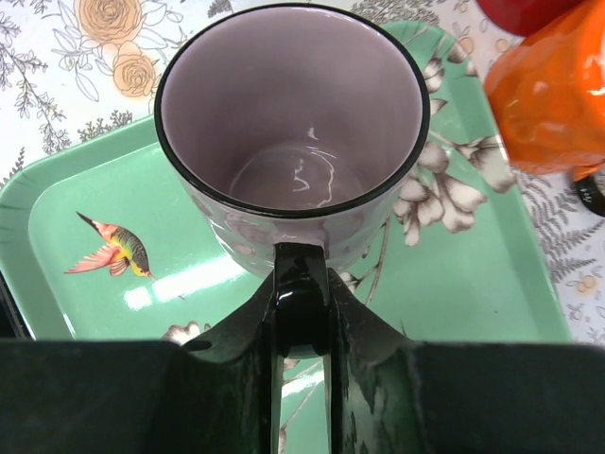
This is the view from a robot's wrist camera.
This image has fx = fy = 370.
lens-to-pixel 225,135 distance: 164 millimeters
pixel 104,334 depth value: 235 millimeters
pixel 104,334 / pixel 314,176 distance: 171 millimeters
pixel 145,226 depth: 233 millimeters
pixel 200,343 distance from pixel 145,226: 179 millimeters
pixel 456,177 distance from pixel 148,202: 198 millimeters
proximity winner pixel 200,343 vs pixel 148,202: pixel 200,343
depth to pixel 456,177: 241 millimeters
